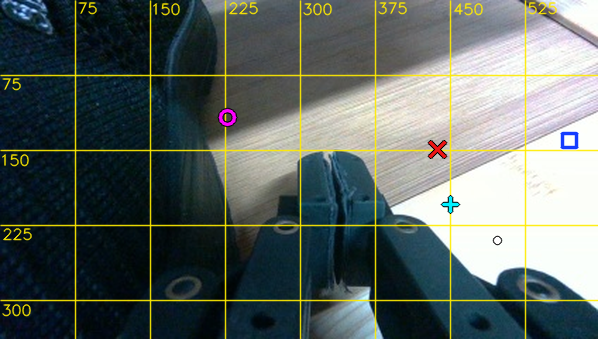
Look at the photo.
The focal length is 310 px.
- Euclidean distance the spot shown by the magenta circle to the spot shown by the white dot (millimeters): 117
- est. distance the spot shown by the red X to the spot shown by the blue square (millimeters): 53
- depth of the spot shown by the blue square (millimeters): 123
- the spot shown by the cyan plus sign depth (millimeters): 111
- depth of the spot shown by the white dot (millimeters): 106
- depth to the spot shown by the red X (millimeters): 124
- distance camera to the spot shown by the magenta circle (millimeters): 139
